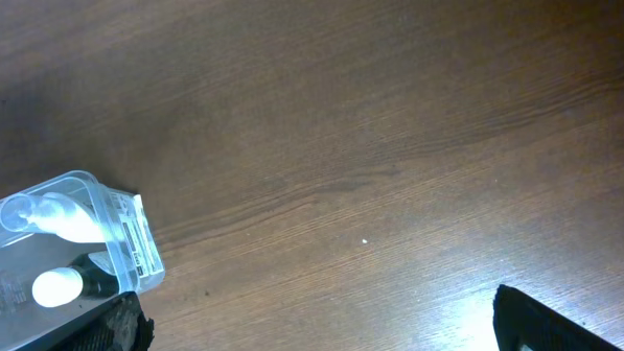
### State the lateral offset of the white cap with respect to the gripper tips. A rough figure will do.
21 cm left

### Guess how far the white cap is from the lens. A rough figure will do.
29 cm

